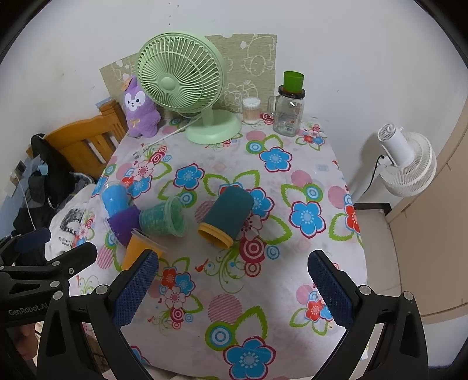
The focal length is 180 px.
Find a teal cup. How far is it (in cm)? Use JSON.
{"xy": [227, 217], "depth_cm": 30.4}
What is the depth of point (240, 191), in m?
0.332
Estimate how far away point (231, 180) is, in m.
0.413
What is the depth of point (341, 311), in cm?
6.2
